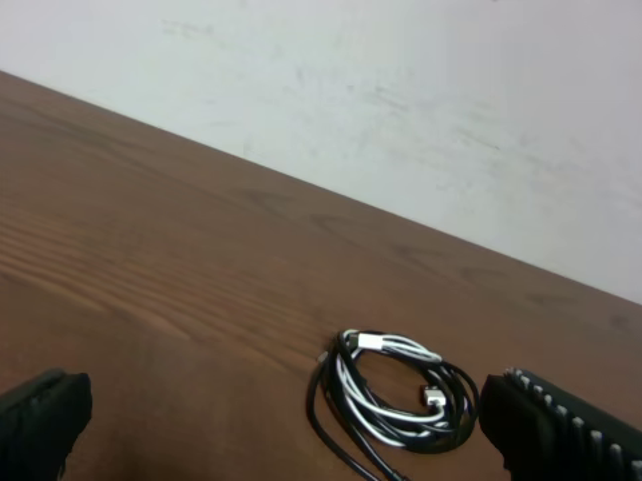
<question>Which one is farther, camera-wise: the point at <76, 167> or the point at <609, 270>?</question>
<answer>the point at <609, 270></answer>
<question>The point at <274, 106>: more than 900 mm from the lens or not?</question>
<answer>no</answer>
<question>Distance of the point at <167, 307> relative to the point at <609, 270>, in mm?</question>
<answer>652 mm</answer>
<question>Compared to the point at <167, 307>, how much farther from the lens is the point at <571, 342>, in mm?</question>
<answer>199 mm</answer>
